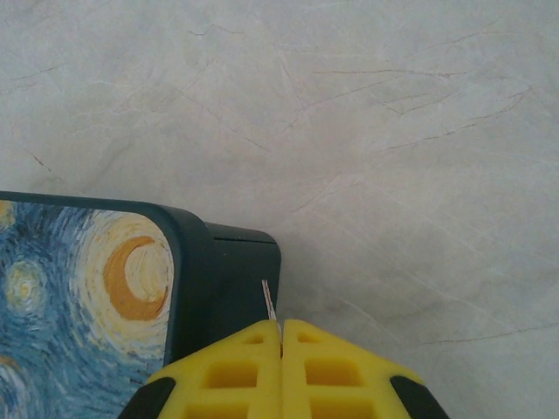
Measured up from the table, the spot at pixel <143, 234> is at 74 millimeters.
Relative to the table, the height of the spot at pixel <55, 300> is 72 millimeters.
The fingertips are 50 millimeters off the table.
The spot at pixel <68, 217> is 74 millimeters above the table.
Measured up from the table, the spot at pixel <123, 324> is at 73 millimeters.
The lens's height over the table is 141 millimeters.
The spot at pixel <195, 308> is 68 millimeters above the table.
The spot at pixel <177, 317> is 73 millimeters above the table.
